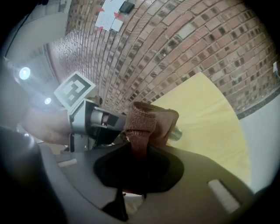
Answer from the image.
- camera to the surface at column 144, row 53 distance pls
Use millimetres. Roughly is fine.
- Approx. 403 millimetres
- camera to the surface at column 199, row 126 distance pls
Use millimetres. Roughly is fine.
- Approx. 168 millimetres
- camera to the surface at column 142, row 127 distance pls
Use millimetres. Roughly is fine.
- Approx. 89 millimetres
- camera to the surface at column 89, row 84 distance pls
Use millimetres. Roughly is fine.
- Approx. 98 millimetres
